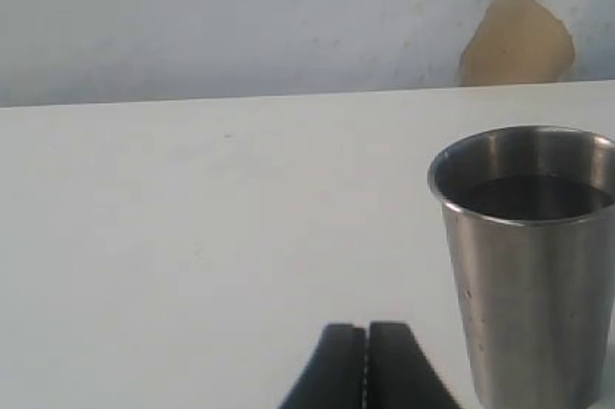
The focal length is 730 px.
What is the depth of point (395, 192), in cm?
56.5
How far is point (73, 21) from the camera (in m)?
0.807
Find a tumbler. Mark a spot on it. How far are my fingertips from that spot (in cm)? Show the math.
Where the fingertips would meet: at (363, 363), depth ≈ 12.0 cm
Tumbler: at (535, 276), depth ≈ 29.3 cm
Forward = object depth - fingertip depth = 29.3 - 12.0 = 17.3 cm
Right of the fingertips ≈ 7.2 cm
Down from the fingertips ≈ 1.1 cm
Straight-line distance = √(forward² + right² + down²) = √(17.3² + 7.2² + 1.1²) = 18.8 cm
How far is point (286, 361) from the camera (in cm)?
40.7
